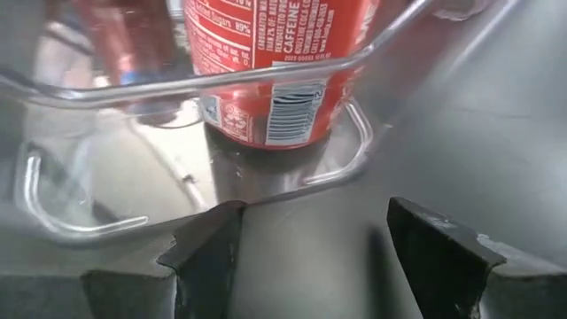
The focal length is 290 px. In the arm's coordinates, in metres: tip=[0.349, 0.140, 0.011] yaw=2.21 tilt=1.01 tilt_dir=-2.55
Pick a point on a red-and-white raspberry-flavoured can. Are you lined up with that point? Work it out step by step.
Red-and-white raspberry-flavoured can: pixel (246, 34)
Where the gripper would land if lowered vertically: (309, 224)
Gap right in the picture: about -0.028 m
Gap up in the picture: about 0.033 m
Picture right, in the arm's axes = (cos(yaw), sin(yaw)) = (cos(2.21), sin(2.21)) = (-0.597, 0.803)
Picture up, in the arm's axes = (-sin(yaw), cos(yaw)) = (-0.803, -0.597)
Move = gap right * picture right + gap up * picture up = -0.028 * (-0.597, 0.803) + 0.033 * (-0.803, -0.597) = (-0.010, -0.042) m
Target = tip + move = (0.349, 0.140) + (-0.010, -0.042) = (0.339, 0.098) m
Distance to move = sqrt((-0.010)^2 + (-0.042)^2) = 0.043 m
Lined up (within 0.02 m)? 0.043 >= 0.02, so no
